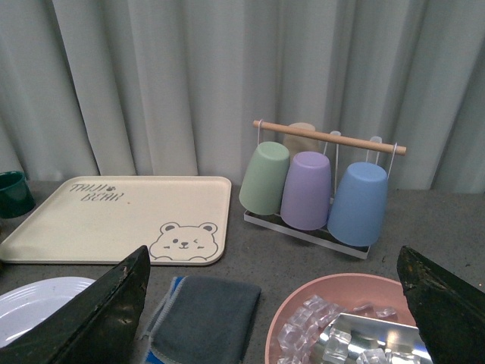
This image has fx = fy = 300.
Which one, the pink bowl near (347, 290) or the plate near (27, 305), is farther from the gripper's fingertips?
The plate
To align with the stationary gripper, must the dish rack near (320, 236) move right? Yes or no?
No
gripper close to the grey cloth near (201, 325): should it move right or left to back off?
Right
